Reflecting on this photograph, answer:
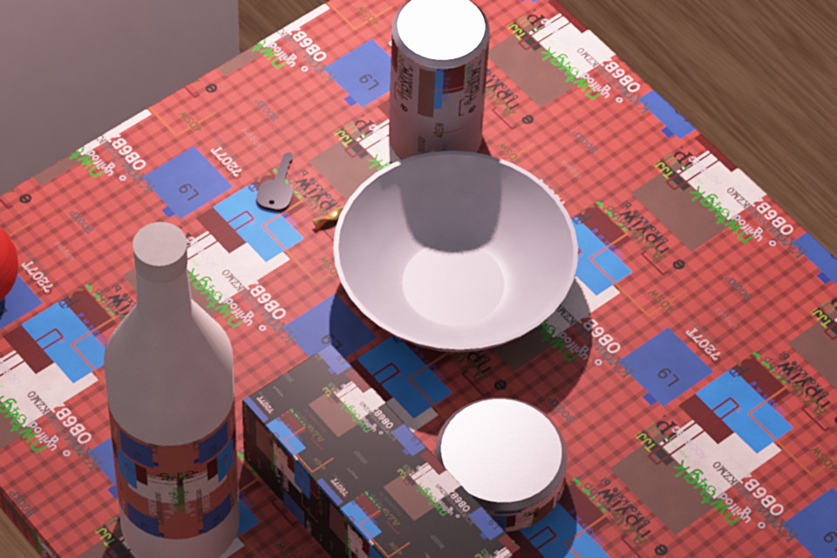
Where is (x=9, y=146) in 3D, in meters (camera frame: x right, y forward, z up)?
(-0.359, 2.533, 0.116)

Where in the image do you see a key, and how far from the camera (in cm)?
(276, 188), 200.2 cm

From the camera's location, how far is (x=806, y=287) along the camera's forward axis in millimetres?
1971

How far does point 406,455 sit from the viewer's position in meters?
1.80

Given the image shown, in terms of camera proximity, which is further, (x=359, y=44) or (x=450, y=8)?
(x=359, y=44)

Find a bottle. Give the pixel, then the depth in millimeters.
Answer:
[172, 411], 1677 millimeters

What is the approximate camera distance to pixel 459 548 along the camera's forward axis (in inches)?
69.39

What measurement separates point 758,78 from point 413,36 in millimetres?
1257

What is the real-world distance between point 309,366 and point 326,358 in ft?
0.04

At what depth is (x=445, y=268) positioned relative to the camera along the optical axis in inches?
77.39

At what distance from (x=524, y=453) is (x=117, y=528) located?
26.5 centimetres

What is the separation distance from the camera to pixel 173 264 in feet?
5.25

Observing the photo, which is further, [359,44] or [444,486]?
[359,44]

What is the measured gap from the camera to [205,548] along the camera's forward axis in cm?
181.5

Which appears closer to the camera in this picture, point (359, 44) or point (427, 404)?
point (427, 404)

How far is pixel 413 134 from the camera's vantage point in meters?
1.99

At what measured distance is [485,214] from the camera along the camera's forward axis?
1.98 metres

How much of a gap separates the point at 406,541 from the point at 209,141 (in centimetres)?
39.4

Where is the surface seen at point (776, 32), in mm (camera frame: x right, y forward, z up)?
(393, 3168, 270)
